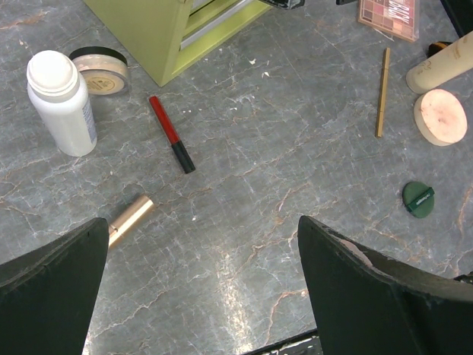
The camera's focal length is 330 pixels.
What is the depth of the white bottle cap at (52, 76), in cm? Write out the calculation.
Physical span ≈ 3.4 cm
Edge pixels: (52, 50), (52, 100)
Apparent span = 100 - 50 = 50 px
Distance = focal length * physical span / apparent span = 330 * 3.4 / 50 = 22.4 cm
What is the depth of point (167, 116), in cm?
38.9
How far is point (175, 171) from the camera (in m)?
0.388
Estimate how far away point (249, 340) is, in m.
0.371
